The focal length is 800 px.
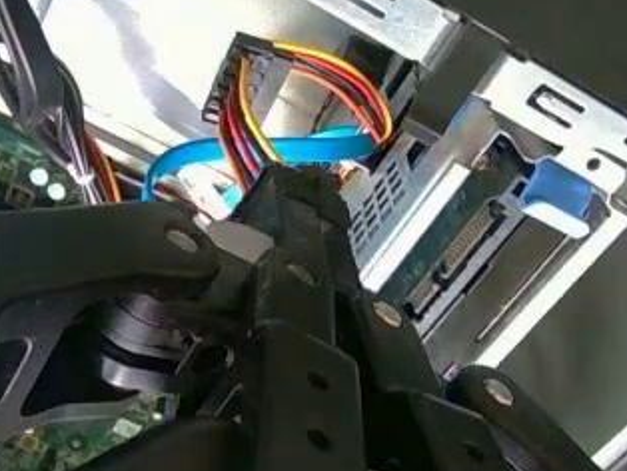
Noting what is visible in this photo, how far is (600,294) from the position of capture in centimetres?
29.2

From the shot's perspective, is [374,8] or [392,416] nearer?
[392,416]

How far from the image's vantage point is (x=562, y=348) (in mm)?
299

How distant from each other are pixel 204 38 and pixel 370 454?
25.5 cm

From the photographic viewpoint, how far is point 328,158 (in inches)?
9.55

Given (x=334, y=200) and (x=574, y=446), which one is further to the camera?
(x=334, y=200)

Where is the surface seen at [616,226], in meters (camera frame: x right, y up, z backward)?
(0.074, 0.002, -0.203)

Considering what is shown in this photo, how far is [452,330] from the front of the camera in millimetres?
219

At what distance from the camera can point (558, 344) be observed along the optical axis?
303 millimetres

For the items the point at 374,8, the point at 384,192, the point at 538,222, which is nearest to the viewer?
the point at 374,8

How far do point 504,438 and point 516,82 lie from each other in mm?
83

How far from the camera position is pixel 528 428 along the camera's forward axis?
0.114 metres

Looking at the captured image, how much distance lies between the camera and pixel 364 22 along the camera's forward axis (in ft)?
0.525

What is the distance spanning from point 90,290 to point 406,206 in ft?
0.437

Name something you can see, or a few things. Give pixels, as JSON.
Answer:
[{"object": "SATA power connector", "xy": [230, 66]}]

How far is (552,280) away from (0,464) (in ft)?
1.113

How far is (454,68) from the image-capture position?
165 millimetres

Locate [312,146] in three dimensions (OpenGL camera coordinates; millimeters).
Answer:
(-1, 26, -238)
